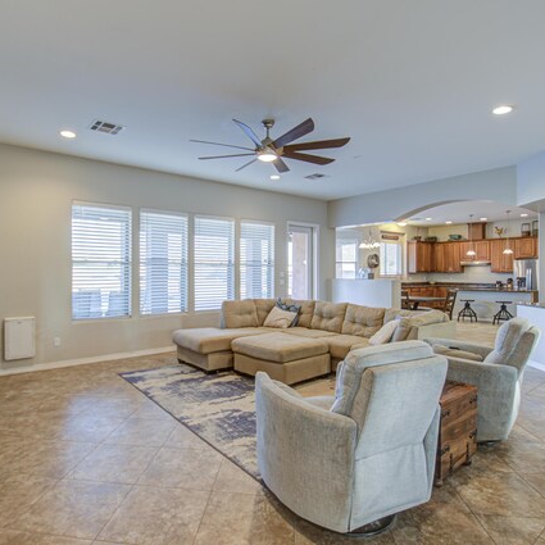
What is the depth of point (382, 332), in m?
4.16
